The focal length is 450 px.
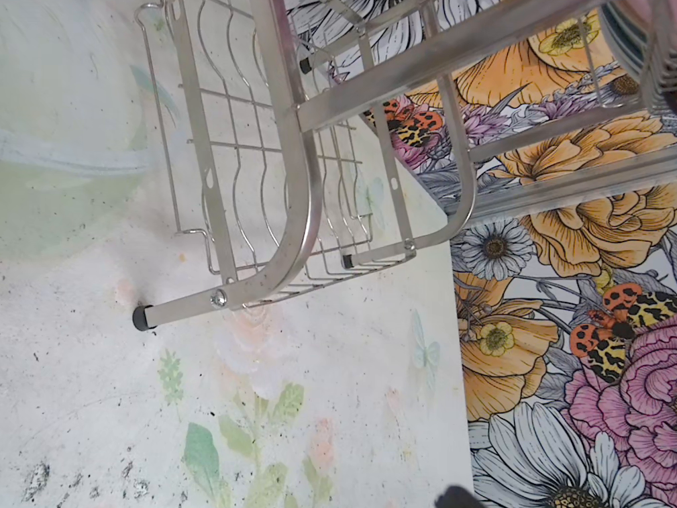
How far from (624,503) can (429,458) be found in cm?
31.9

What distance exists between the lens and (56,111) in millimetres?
252

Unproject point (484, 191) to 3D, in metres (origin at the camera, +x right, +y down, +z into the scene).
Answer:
(0.263, -0.113, 0.988)

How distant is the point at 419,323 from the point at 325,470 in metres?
0.328

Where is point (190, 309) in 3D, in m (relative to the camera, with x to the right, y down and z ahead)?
(-0.087, 0.030, 0.251)

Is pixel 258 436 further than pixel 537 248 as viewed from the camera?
No

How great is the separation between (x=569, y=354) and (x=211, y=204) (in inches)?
31.10

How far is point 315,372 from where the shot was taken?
46.0 cm

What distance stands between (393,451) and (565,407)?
409mm

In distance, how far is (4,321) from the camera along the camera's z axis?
0.203 meters

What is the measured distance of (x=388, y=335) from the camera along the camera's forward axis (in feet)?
2.059

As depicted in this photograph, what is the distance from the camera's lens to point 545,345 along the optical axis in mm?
901

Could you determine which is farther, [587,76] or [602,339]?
[602,339]

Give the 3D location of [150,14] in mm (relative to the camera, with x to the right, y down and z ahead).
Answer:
(-153, -183, 344)

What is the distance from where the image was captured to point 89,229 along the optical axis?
0.851 ft

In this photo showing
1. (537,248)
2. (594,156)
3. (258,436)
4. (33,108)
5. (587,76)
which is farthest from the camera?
(537,248)

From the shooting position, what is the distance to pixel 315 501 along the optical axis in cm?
41.9

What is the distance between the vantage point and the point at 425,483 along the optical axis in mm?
638

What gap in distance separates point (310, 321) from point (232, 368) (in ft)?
0.419

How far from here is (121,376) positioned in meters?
0.261

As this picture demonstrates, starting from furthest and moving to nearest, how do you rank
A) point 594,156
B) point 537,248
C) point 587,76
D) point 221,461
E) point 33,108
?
point 537,248, point 594,156, point 587,76, point 221,461, point 33,108

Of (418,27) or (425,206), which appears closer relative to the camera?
(418,27)

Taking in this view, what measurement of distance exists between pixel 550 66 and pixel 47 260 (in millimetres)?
684
